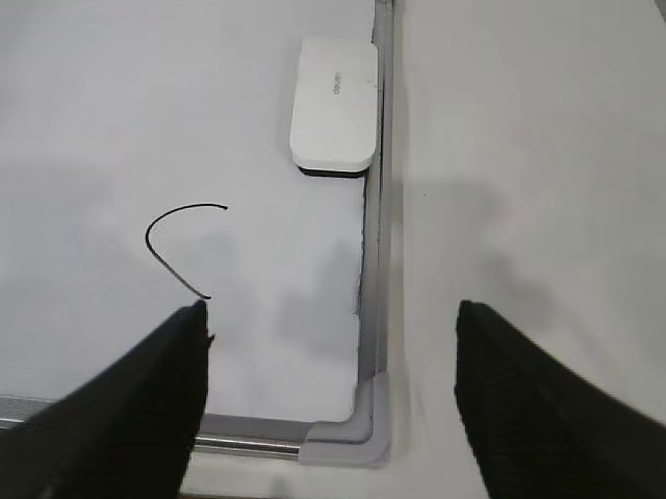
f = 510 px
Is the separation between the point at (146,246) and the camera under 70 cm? Yes.
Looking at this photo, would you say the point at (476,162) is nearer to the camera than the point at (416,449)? No.
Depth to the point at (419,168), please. About 39.0 cm from the camera.
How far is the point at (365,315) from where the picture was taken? Depth: 31.2 cm.
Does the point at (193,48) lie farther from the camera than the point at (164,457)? Yes.
